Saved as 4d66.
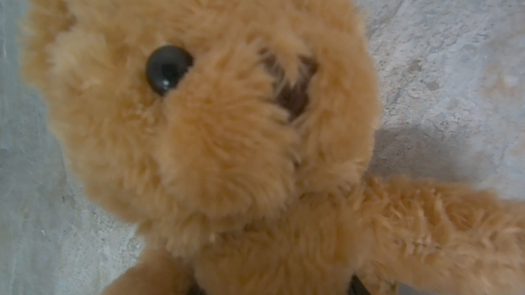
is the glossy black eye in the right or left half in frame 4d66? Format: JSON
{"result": "left"}

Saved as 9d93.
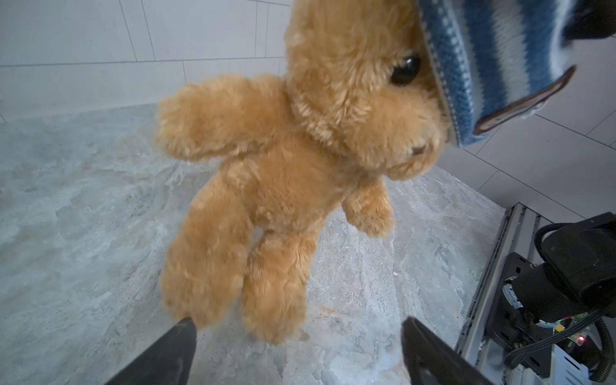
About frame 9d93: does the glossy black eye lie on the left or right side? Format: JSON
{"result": "right"}

